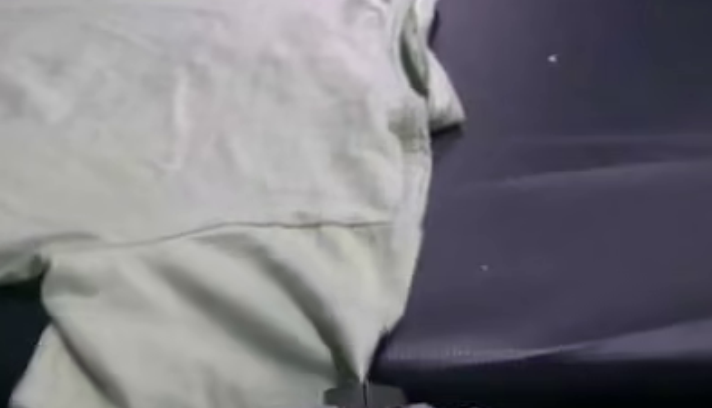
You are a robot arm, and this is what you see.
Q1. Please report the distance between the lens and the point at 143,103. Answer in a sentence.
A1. Measured from the camera, the point at 143,103 is 0.403 m away.

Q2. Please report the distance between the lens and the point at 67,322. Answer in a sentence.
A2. Measured from the camera, the point at 67,322 is 0.257 m away.

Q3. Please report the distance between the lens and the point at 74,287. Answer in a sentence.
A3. Measured from the camera, the point at 74,287 is 0.270 m away.

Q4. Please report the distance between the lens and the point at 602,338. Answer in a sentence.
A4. Measured from the camera, the point at 602,338 is 0.277 m away.

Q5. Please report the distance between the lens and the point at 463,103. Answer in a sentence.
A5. Measured from the camera, the point at 463,103 is 0.427 m away.

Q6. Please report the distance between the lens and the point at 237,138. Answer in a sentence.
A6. Measured from the camera, the point at 237,138 is 0.377 m away.

